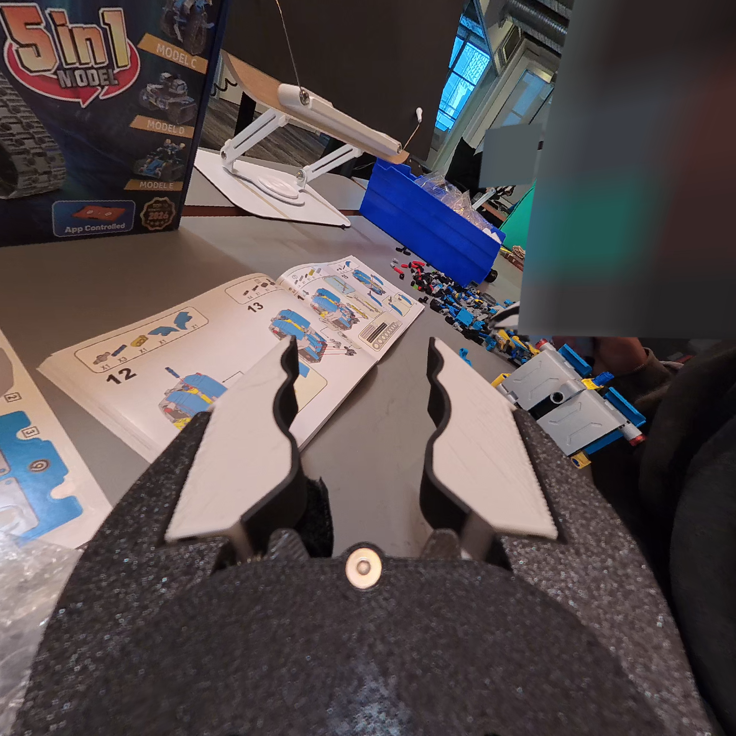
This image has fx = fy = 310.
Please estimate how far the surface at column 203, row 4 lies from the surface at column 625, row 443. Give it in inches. 22.5 inches
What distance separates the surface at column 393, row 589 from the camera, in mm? 49 millimetres
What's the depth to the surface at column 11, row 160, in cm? 16.4 centimetres
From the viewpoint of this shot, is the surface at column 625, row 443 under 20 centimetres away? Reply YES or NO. NO
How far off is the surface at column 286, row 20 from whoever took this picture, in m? 0.278 metres
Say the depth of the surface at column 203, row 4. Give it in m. 0.183 metres
